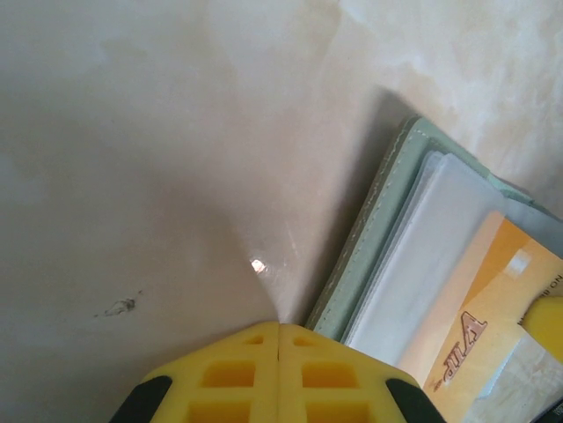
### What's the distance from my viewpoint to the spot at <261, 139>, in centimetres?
7

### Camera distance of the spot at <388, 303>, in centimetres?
10

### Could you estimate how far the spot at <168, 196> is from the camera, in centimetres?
7

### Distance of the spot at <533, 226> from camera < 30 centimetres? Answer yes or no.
Yes.

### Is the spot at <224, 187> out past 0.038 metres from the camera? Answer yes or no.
Yes.

